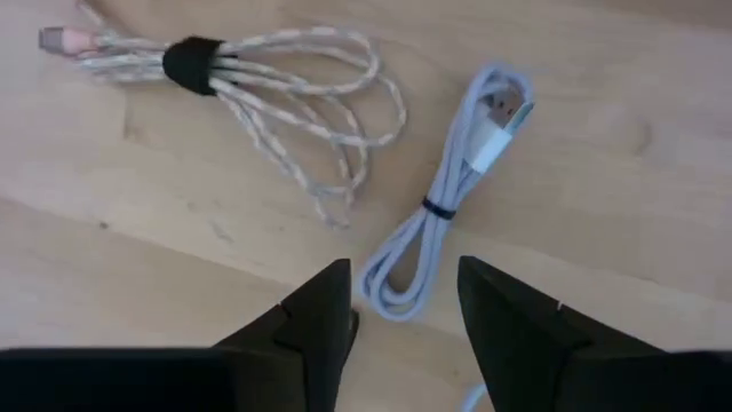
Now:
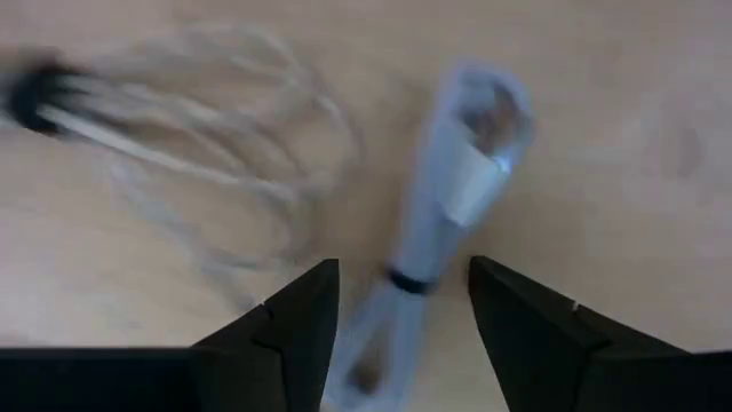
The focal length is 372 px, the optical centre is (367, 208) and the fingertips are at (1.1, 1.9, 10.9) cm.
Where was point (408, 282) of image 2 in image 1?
[437, 209]
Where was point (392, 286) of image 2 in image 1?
[426, 210]
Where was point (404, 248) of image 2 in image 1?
[436, 186]
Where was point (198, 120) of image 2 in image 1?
[299, 90]
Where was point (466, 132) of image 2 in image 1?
[486, 109]
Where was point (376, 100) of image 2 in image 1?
[424, 83]
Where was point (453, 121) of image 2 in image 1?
[478, 100]
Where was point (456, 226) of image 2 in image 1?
[476, 172]
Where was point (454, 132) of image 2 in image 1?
[479, 108]
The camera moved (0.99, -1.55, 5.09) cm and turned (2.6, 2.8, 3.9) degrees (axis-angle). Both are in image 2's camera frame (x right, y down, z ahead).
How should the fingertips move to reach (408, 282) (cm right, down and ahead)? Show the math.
Match in image 1: (437, 209)
Lens distortion: small
With the camera's turn undone = (437, 209) rotated by (-2.6, -2.8, -3.9) degrees = (419, 222)
Disparity in y = 222 - 282 = -60 px
Pixels from centre = 222 - 208 = 14 px
Depth = (focal length · move down - pixels from centre · move ahead) / disparity = (372 · (-1.55) - 14 · 5.09) / (-60) = (-576.6 - 71.26) / (-60) = -647.86 / (-60) = 10.8 cm
Right of the camera = (x - centre x) · depth / focal length = (408 - 367) · 10.8 / 372 = 1.2 cm
Down from the camera = (y - centre y) · depth / focal length = (282 - 208) · 10.8 / 372 = 2.1 cm
Offset = (right, down, depth) - fingertips = (1.2, 2.1, 10.8) - (1.1, 1.9, 10.9) = (0.1, 0.2, -0.1) cm
Between the fingers? yes
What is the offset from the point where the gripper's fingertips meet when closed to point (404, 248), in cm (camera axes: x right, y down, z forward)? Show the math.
Match in image 1: (436, 186)
Lens distortion: small
With the camera's turn undone = (436, 186) rotated by (-2.6, -2.8, -3.9) degrees = (416, 199)
Disparity in y = 199 - 248 = -49 px
Pixels from centre = 199 - 208 = -9 px
Depth = (focal length · move down - pixels from centre · move ahead) / disparity = (372 · (-1.55) - (-9) · 5.09) / (-49) = (-576.6 - (-45.81)) / (-49) = -530.79 / (-49) = 10.8 cm
Right of the camera = (x - centre x) · depth / focal length = (404 - 367) · 10.8 / 372 = 1.1 cm
Down from the camera = (y - centre y) · depth / focal length = (248 - 208) · 10.8 / 372 = 1.2 cm
Offset = (right, down, depth) - fingertips = (1.1, 1.2, 10.8) - (1.1, 1.9, 10.9) = (0.0, -0.7, -0.1) cm
Between the fingers? yes
